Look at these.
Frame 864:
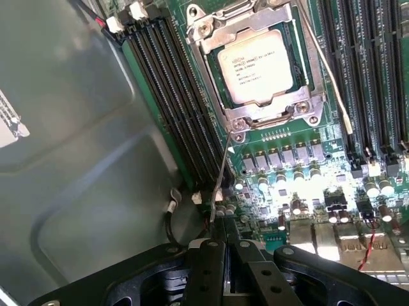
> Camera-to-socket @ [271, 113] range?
18 cm.
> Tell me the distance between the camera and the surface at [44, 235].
12 cm.
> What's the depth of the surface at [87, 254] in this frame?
14 cm.
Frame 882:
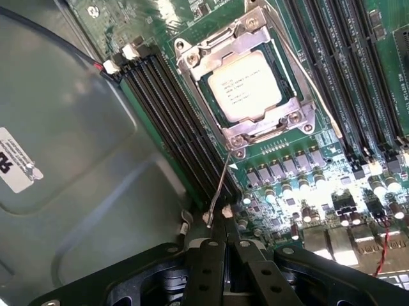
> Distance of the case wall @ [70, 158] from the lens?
15 cm.
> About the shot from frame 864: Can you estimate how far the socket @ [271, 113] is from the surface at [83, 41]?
14 cm.
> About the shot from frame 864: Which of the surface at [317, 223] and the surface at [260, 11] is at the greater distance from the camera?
The surface at [317, 223].
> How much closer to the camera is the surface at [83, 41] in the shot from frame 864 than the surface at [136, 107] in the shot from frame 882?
5 cm.
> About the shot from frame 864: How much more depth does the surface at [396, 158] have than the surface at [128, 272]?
8 cm.
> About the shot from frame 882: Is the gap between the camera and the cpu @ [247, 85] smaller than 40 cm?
Yep.
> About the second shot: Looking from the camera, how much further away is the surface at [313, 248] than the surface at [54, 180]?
7 cm.
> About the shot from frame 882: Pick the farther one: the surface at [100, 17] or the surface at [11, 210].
The surface at [100, 17].
